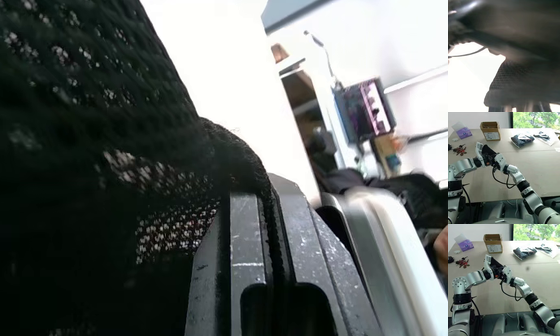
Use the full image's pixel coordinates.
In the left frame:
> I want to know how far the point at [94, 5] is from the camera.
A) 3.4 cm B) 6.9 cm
B) 6.9 cm
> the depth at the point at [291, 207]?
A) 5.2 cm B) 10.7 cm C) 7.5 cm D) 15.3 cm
C) 7.5 cm
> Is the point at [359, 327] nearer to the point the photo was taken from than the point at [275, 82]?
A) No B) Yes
B) Yes
